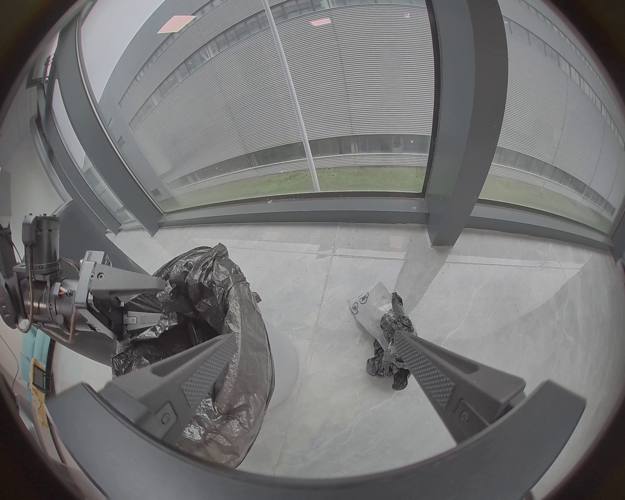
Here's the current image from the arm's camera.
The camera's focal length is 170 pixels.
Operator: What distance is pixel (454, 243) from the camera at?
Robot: I'd say 358 mm.
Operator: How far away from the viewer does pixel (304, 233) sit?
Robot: The depth is 524 mm.
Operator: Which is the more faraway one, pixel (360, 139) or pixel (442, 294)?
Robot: Pixel (360, 139) is farther.
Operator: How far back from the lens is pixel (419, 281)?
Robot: Estimated at 342 mm.
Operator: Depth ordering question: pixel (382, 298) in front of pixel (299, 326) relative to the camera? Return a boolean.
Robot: true
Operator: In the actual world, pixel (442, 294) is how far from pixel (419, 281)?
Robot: It's about 60 mm.
